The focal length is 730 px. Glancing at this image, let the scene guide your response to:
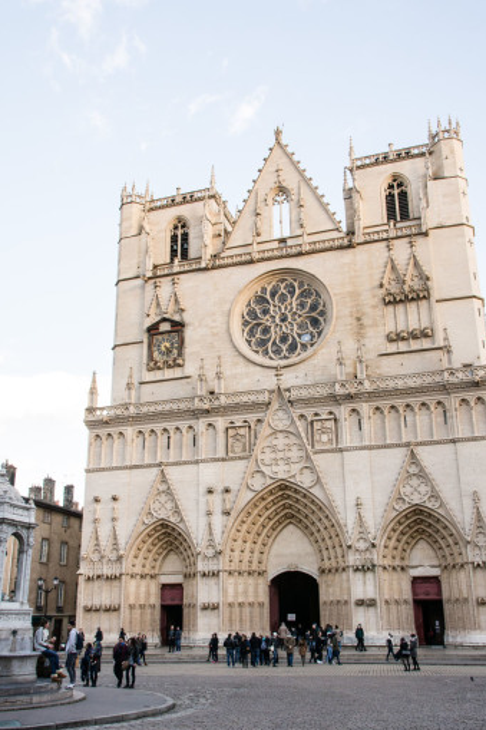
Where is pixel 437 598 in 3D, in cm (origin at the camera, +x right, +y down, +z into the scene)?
(846, 1014, 3158)

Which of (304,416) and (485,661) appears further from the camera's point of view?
(304,416)

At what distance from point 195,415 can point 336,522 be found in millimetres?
8863

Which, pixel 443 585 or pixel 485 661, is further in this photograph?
pixel 443 585

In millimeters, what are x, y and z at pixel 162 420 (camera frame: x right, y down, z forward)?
(-4069, 2834, 37187)

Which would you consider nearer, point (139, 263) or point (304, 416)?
point (304, 416)

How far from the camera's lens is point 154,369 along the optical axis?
130 feet

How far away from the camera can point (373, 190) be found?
39595mm

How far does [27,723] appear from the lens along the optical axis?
11.7m

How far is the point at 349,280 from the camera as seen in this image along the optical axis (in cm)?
3768

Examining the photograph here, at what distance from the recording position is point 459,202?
3710 cm

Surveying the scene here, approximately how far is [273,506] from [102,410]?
1058cm

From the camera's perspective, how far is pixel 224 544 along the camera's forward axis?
111 ft

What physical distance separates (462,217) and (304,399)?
12291 millimetres

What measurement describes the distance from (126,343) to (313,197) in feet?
43.1

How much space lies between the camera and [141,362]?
4031cm

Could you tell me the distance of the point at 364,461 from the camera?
1303 inches

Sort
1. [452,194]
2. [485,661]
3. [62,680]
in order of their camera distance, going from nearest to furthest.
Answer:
[62,680] < [485,661] < [452,194]

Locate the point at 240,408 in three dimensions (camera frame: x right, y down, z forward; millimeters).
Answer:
(-139, 2107, 35911)

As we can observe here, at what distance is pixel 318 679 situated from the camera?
67.8ft

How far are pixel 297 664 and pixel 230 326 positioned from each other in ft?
58.2

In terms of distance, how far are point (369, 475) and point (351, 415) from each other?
294 cm

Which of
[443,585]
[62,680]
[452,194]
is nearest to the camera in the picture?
[62,680]
